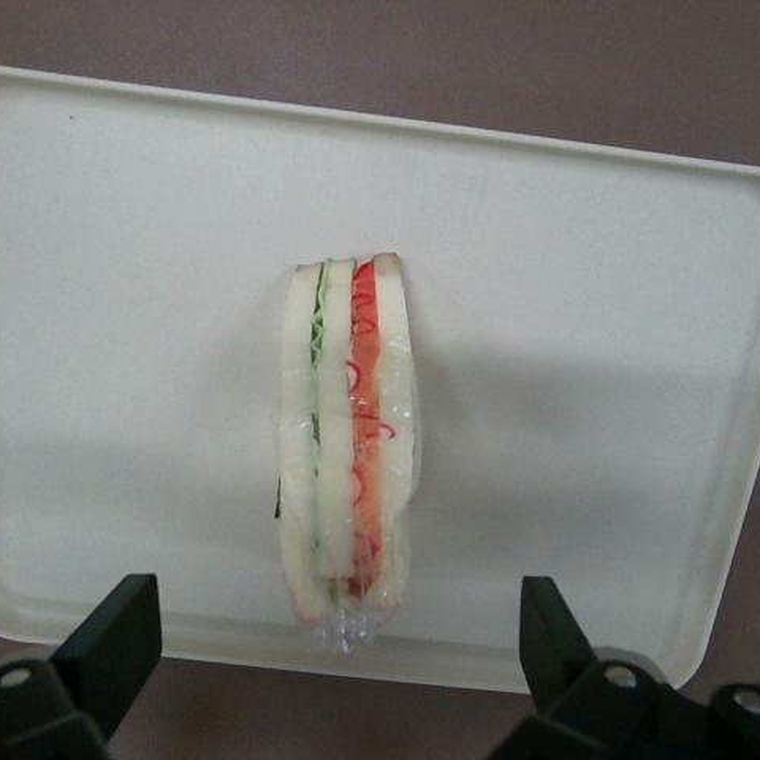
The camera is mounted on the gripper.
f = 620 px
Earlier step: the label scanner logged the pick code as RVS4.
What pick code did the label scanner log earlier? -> The label scanner logged the pick code RVS4.
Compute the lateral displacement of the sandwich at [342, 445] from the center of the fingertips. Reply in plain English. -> Maybe 4 millimeters to the left.
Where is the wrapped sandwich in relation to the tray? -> The wrapped sandwich is on the tray.
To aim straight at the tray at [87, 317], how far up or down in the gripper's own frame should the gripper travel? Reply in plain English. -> About 65 millimeters up.
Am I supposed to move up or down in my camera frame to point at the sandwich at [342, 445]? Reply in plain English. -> Direction: up.
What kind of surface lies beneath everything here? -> A plain brownish surface
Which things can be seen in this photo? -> A plastic-wrapped sandwich, a cream tray and two black gripper fingers are in view.
